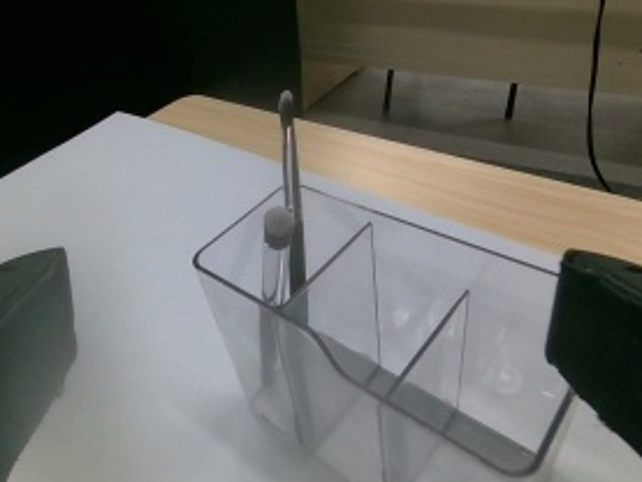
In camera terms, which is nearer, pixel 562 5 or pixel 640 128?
pixel 562 5

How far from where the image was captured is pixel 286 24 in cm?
125.9

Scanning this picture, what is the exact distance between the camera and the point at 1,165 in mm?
764

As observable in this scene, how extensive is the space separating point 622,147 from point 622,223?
1.370 metres

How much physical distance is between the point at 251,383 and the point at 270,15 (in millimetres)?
1144

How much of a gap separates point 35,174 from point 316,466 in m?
0.404

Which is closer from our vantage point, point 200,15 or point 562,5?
point 200,15

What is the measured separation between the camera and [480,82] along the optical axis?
1.944 meters

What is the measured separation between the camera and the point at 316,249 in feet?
0.721

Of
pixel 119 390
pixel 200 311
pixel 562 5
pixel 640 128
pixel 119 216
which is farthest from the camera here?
pixel 640 128

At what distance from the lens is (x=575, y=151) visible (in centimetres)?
154.9

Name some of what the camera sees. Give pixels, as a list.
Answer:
- organizer (422, 339)
- brush (288, 177)

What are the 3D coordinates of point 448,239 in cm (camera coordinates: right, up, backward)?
(4.4, 0.1, -18.1)

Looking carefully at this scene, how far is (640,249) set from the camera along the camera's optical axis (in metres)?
0.332

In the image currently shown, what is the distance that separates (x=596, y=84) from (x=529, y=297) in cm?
130.4

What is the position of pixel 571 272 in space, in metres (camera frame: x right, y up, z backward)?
(0.041, -0.005, -0.089)

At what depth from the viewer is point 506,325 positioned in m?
0.182

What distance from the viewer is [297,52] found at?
134.0 centimetres
